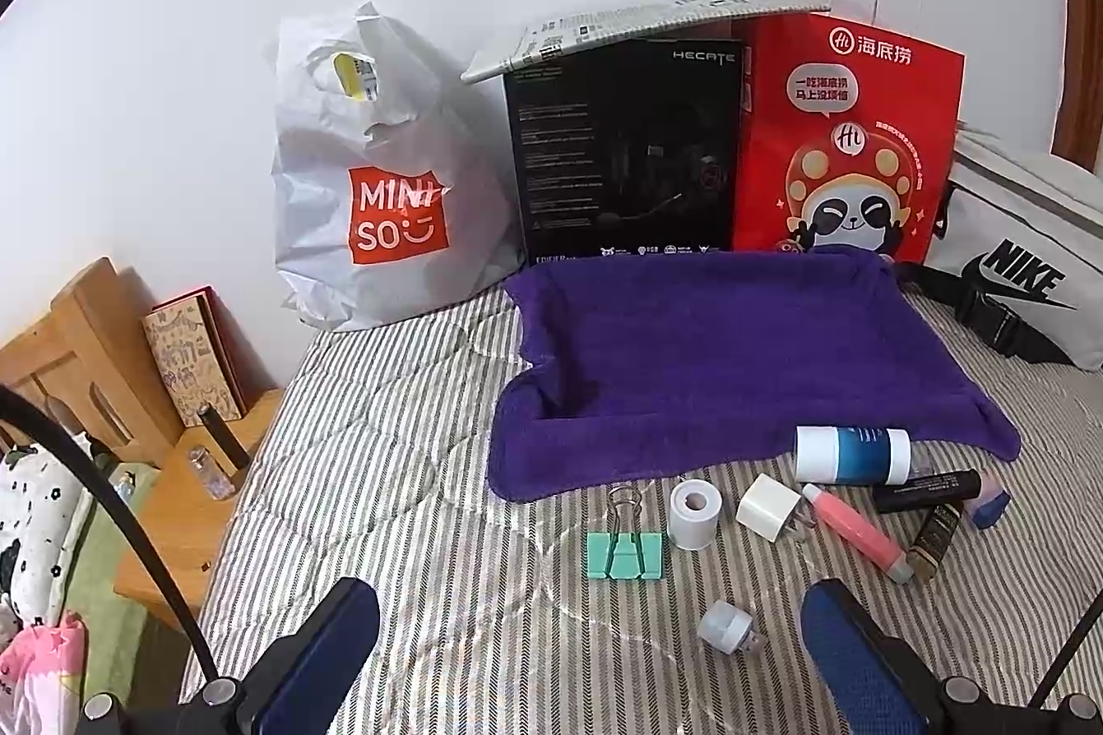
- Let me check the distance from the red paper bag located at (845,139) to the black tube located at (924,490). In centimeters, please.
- 32.8 cm
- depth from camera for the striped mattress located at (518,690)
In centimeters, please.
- 23.2 cm
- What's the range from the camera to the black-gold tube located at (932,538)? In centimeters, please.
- 24.9 cm
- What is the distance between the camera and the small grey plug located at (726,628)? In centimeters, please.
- 22.7 cm
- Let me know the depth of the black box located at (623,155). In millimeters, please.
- 407 mm
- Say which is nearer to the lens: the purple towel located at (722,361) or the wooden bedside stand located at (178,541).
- The purple towel
